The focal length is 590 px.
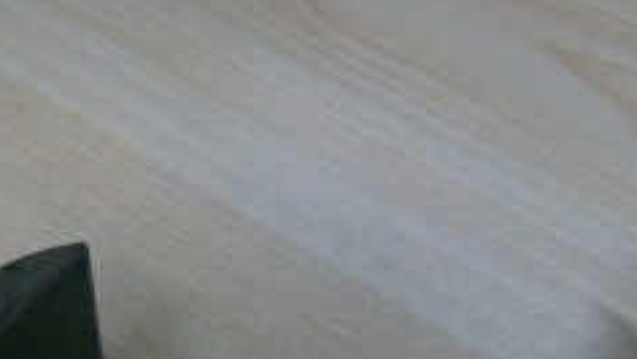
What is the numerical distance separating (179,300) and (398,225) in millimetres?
42

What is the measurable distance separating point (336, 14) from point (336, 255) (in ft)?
0.20

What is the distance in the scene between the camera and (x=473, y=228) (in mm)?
109

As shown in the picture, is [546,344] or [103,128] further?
[103,128]

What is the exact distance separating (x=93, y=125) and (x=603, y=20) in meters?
0.12

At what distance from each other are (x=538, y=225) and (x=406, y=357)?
3.6cm

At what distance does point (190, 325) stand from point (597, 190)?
0.265 ft

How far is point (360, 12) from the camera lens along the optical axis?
13.8 cm

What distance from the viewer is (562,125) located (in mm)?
121

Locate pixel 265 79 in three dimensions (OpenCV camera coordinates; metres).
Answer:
(-0.011, -0.021, 0.128)

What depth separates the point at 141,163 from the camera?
0.386 feet

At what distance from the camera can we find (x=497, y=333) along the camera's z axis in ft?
0.32

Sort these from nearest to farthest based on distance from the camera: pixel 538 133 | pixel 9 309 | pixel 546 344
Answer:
pixel 9 309, pixel 546 344, pixel 538 133

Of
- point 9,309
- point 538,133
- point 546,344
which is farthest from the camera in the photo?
point 538,133

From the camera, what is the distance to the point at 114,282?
0.10 m

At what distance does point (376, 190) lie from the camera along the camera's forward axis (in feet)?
0.37

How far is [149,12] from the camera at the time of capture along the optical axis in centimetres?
13.9

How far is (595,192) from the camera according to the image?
0.11 metres

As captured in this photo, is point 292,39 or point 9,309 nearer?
point 9,309

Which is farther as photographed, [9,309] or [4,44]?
[4,44]

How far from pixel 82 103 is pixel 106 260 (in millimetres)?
37

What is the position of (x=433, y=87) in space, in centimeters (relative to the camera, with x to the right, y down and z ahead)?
(2.4, -1.9, 12.7)

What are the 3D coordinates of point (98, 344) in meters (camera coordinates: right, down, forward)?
(-0.033, 0.024, 0.086)
